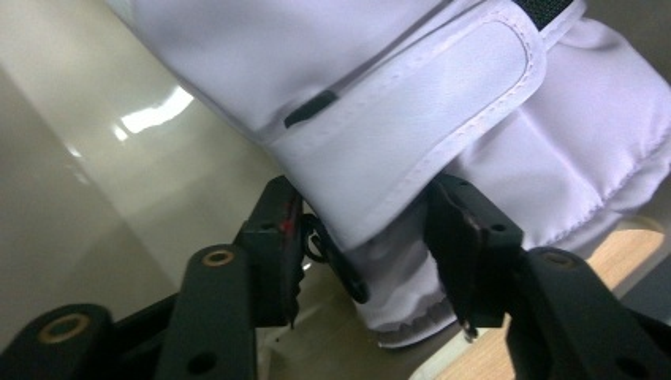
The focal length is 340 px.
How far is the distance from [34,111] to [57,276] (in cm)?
6.0

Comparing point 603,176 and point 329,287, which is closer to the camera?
point 603,176

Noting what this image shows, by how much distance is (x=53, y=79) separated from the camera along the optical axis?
0.408 ft

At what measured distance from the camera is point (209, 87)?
6.9 centimetres

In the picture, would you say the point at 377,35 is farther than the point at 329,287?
No

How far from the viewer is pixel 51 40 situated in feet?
0.41

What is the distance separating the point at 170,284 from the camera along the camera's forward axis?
13.3cm

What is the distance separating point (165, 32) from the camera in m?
0.06

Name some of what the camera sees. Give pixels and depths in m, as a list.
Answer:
- white padded glove (412, 125): 0.075 m

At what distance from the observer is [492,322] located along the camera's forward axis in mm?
72

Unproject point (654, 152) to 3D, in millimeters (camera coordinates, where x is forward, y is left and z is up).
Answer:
(102, -95, 11)

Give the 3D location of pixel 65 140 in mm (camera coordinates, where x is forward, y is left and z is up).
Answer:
(125, 99, 18)

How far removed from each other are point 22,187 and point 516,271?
159 mm

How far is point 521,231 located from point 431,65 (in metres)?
0.04

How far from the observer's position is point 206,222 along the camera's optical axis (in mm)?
135

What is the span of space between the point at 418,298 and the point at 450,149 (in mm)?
42

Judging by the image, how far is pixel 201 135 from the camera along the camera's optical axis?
13.5cm

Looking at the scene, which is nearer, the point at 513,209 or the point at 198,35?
the point at 198,35
